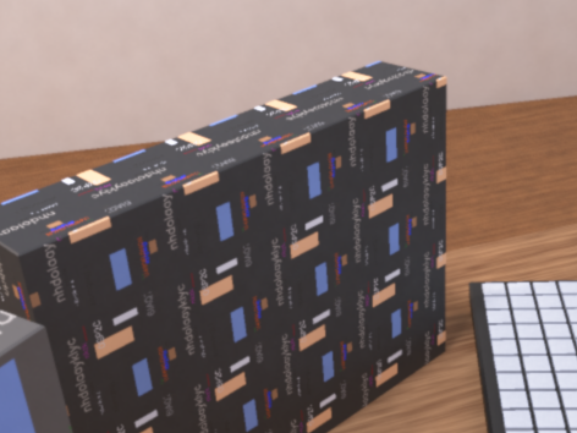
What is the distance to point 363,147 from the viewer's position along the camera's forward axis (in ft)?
1.70

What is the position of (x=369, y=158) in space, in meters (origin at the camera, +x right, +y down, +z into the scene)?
(0.047, -0.033, 0.524)

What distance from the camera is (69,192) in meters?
0.44

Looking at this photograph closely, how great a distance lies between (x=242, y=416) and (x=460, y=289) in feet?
0.87

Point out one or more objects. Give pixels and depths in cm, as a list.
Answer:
- box [231, 291]: 47.9 cm

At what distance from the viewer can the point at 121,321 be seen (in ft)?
1.43

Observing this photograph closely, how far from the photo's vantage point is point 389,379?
0.60 m

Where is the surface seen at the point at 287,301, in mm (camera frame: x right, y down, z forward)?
(0, 48, 512)

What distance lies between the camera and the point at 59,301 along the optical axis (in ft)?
1.34

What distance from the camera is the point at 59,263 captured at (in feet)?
1.32

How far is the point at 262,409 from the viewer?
0.52 metres

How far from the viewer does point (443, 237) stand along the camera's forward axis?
597mm
